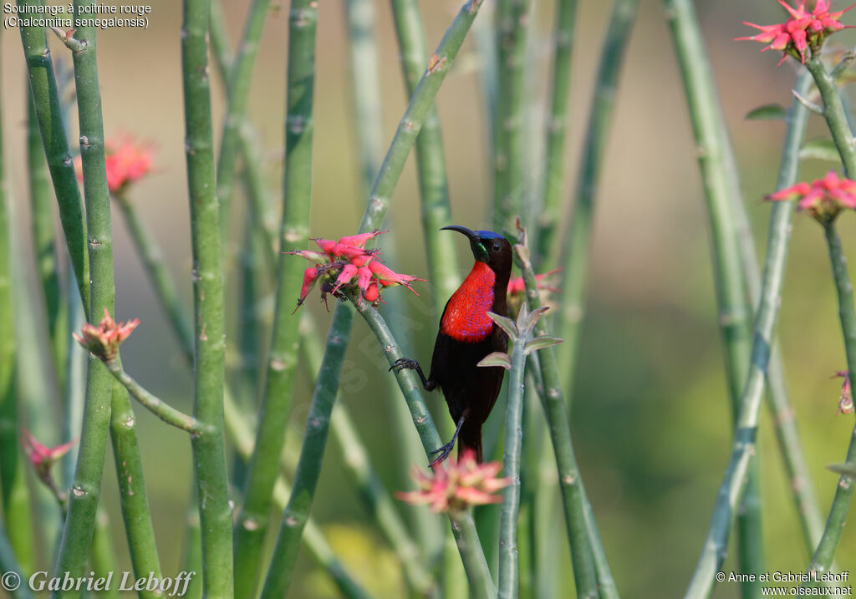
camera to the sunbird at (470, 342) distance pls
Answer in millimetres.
568 millimetres

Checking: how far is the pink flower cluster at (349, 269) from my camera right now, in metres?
0.516 metres

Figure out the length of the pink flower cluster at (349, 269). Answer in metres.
0.060 metres

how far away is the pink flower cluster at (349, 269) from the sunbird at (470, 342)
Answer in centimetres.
8.2 centimetres

